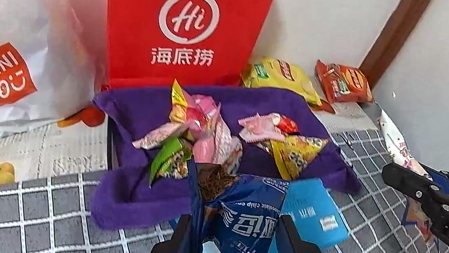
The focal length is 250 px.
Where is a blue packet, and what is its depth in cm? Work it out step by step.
Pixel: (235, 212)
Endpoints: (191, 212), (274, 231)
Span in the image = √((274 − 191)² + (231 − 212)²) = 85 px
Actual span ≈ 4.0 cm
Distance from the camera = focal length × actual span ÷ span in the image = 250 × 4.0 ÷ 85 = 11.8 cm
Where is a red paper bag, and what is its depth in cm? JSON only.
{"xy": [191, 1], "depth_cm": 27.6}
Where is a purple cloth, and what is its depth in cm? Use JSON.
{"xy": [123, 201], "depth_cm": 24.2}
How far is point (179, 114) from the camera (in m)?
0.31
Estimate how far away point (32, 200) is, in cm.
21.7
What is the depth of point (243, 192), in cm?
11.6
